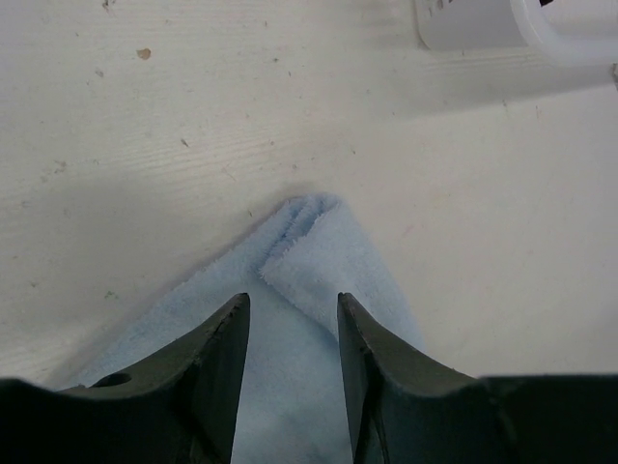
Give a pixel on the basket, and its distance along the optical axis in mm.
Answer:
(473, 29), 213 mm

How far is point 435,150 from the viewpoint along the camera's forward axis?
28.2 centimetres

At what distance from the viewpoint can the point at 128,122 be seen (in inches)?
7.51

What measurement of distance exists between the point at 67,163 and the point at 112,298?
71 millimetres

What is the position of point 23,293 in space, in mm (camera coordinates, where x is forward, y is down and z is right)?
(178, 28, -140)

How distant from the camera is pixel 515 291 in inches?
13.41

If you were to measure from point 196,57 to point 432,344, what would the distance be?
0.26 m

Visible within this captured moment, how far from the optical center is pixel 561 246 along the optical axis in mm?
366

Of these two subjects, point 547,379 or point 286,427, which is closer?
point 547,379

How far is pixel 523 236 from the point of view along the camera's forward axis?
339 millimetres

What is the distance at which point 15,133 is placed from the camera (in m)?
0.17

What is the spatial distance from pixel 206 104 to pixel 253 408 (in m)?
0.18

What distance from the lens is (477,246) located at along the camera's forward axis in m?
0.31

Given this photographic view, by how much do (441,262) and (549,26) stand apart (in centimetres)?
17.2

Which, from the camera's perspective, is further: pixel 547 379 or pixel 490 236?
pixel 490 236

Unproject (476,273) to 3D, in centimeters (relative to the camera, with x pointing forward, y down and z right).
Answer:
(31.6, 3.2, 13.6)

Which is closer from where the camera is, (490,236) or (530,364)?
(490,236)

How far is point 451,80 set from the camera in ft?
0.93
